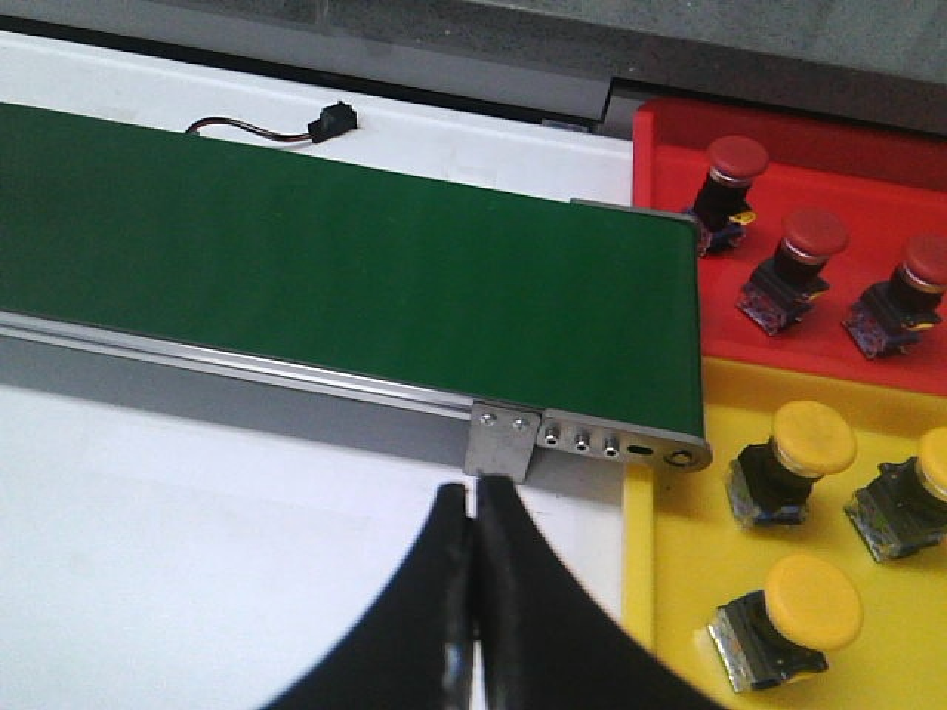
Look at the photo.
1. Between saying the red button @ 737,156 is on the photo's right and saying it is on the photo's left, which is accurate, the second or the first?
the first
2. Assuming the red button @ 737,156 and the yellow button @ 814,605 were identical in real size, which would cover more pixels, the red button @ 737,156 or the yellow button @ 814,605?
the yellow button
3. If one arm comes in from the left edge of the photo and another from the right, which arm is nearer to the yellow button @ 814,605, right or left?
right
